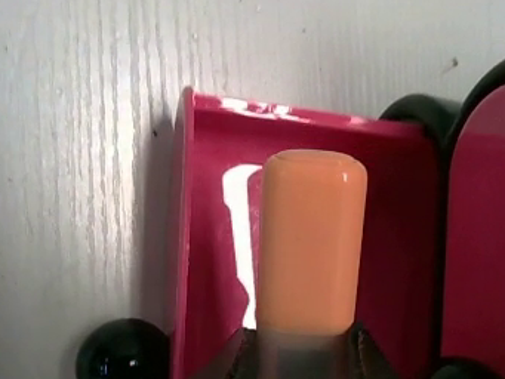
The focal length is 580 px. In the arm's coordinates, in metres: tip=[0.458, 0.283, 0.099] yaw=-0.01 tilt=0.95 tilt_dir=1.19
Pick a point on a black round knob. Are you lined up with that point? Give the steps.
Black round knob: at (122, 366)
Going straight down, the gripper lands at: (303, 342)
Offset right in the picture ≈ -0.038 m
Offset up in the picture ≈ -0.011 m
Picture right, in the arm's axes = (cos(yaw), sin(yaw)) = (cos(-0.01), sin(-0.01)) = (1.000, -0.010)
Picture up, in the arm's axes = (-sin(yaw), cos(yaw)) = (0.010, 1.000)
Move = offset right × picture right + offset up × picture up = -0.038 × (1.000, -0.010) + (-0.011) × (0.010, 1.000) = (-0.038, -0.011) m
Target = tip + move = (0.458, 0.283) + (-0.038, -0.011) = (0.420, 0.272) m
Distance to move = √((-0.038)² + (-0.011)²) = 0.040 m
Lined up (within 0.02 m)? 0.040 ≥ 0.02, so no
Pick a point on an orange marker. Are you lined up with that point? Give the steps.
Orange marker: at (313, 188)
Going straight down, the gripper lands at: (303, 342)
Offset right in the picture ≈ -0.006 m
Offset up in the picture ≈ 0.037 m
Picture right, in the arm's axes = (cos(yaw), sin(yaw)) = (cos(-0.01), sin(-0.01)) = (1.000, -0.010)
Picture up, in the arm's axes = (-sin(yaw), cos(yaw)) = (0.010, 1.000)
Move = offset right × picture right + offset up × picture up = -0.006 × (1.000, -0.010) + 0.037 × (0.010, 1.000) = (-0.006, 0.037) m
Target = tip + move = (0.458, 0.283) + (-0.006, 0.037) = (0.452, 0.320) m
Distance to move = √((-0.006)² + 0.037²) = 0.037 m
Lined up (within 0.02 m)? 0.037 ≥ 0.02, so no
